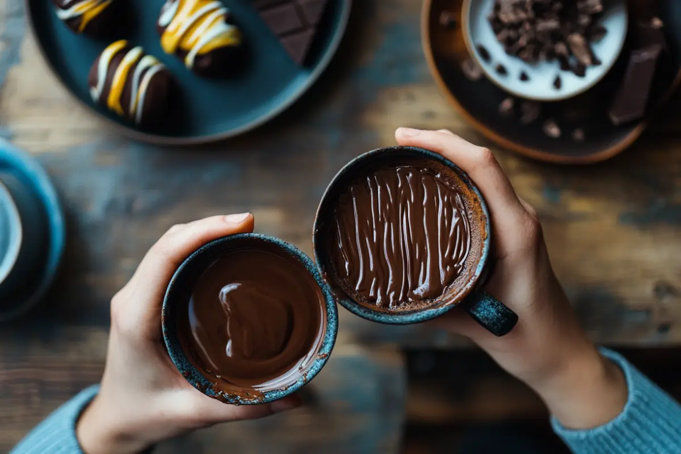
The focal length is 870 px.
In reality, the blue ceramic mug at pixel (463,295) is 86 mm wide.
The blue ceramic mug at pixel (463,295) lies at roughly 422 mm from the camera.
